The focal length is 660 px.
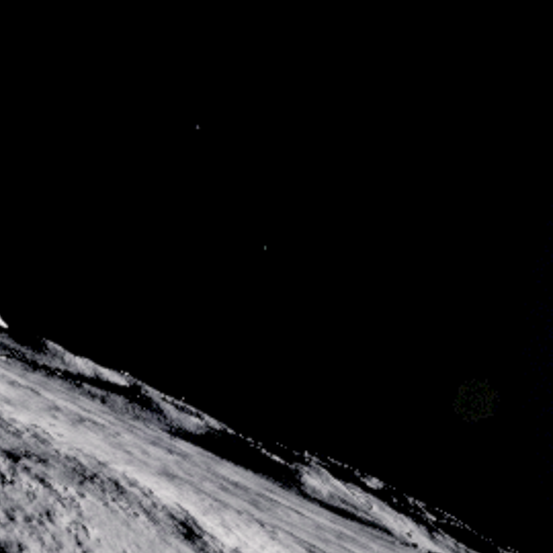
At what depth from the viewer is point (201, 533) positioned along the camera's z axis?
78.6 ft

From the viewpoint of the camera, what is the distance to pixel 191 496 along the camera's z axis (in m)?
35.5

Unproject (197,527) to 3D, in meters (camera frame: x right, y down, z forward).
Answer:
(-3.09, 10.10, 24.80)

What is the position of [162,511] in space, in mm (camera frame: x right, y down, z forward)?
(-4329, 9213, 24375)

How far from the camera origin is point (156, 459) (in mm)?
59569

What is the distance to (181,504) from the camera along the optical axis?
2859 cm

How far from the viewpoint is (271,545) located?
31.0 metres

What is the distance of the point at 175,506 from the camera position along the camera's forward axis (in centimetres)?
2684

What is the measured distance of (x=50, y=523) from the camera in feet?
51.0

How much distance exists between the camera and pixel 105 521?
18.0m

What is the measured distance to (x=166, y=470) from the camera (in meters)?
51.7
